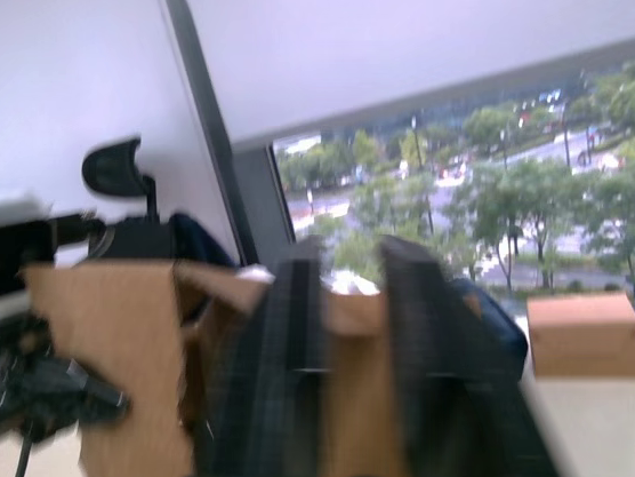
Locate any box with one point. (122,338)
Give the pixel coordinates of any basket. I don't see any basket in this image.
